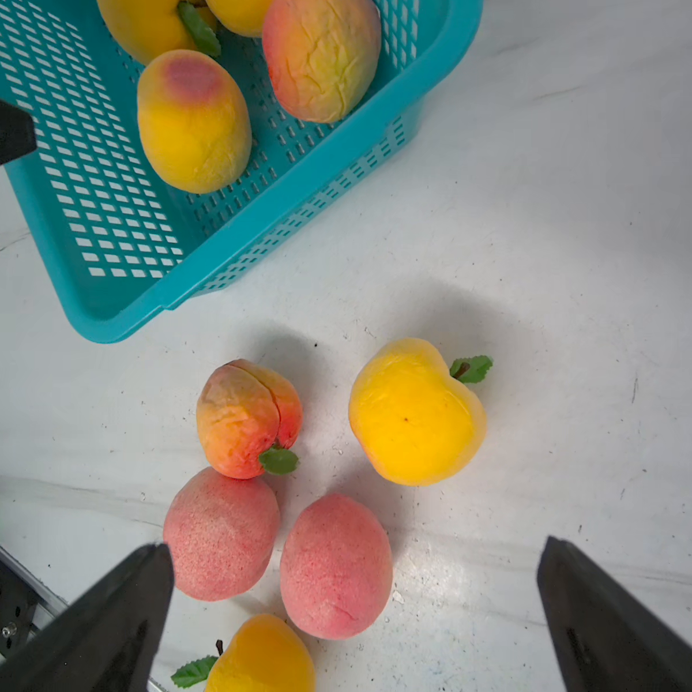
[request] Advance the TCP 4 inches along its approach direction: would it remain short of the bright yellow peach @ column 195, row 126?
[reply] yes
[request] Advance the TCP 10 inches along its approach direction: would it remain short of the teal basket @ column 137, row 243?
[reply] no
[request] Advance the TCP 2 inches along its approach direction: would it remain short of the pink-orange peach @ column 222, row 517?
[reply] yes
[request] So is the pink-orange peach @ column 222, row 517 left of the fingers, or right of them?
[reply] It's left for the pink-orange peach @ column 222, row 517.
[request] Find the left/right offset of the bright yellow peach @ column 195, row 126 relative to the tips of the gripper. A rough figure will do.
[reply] That's 4 inches to the left.
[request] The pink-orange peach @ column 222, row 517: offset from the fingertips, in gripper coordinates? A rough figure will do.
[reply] Move the gripper 3 inches to the left, 4 inches down and 4 inches forward.
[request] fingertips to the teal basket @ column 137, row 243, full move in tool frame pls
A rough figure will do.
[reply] The hand-frame displacement from the fingertips to the teal basket @ column 137, row 243 is 6 inches to the left, 1 inch up and 9 inches forward.
